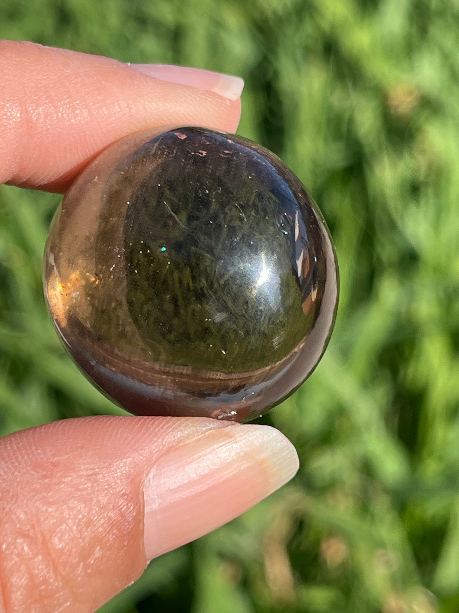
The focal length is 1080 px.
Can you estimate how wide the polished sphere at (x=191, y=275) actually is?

2.8 cm

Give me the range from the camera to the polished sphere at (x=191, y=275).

9.6 cm

